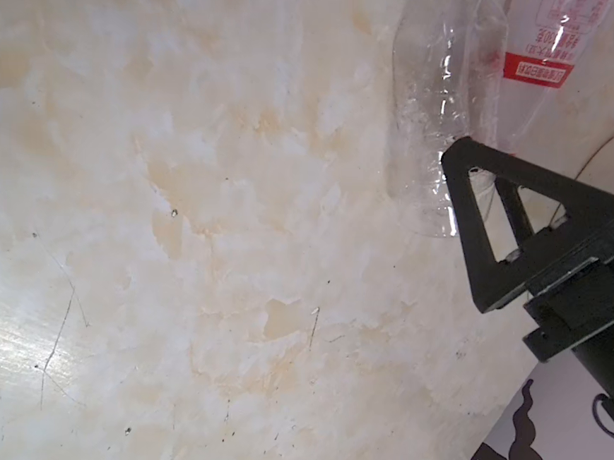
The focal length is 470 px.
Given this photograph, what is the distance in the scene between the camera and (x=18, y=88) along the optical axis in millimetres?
158

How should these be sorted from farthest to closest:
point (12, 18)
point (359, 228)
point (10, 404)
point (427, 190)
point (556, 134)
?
point (556, 134) → point (427, 190) → point (359, 228) → point (10, 404) → point (12, 18)

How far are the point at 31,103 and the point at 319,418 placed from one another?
1.051 ft

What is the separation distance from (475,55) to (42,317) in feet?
0.998

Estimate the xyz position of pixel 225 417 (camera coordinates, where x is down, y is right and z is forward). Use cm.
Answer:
(11.8, -5.6, 31.0)

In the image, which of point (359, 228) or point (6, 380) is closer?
point (6, 380)

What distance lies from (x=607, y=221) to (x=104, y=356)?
8.89 inches

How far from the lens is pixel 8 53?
0.152 meters

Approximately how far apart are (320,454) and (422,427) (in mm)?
182

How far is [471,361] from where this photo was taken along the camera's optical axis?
22.67 inches

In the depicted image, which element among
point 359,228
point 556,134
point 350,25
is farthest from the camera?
point 556,134

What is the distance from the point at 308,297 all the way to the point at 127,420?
0.452 feet

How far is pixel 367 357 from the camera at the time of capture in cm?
40.9

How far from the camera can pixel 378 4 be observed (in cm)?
27.1

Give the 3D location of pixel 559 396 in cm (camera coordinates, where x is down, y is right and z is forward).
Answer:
(23.8, 36.9, 79.5)

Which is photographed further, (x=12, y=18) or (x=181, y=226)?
(x=181, y=226)

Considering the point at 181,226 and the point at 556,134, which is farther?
the point at 556,134

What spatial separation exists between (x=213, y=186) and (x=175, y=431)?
15.0 centimetres

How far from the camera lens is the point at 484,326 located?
559mm

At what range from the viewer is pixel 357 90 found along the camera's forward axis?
0.932ft

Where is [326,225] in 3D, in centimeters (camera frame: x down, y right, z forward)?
(-0.2, 0.9, 30.9)

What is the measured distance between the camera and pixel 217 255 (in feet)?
0.832

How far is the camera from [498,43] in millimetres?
351
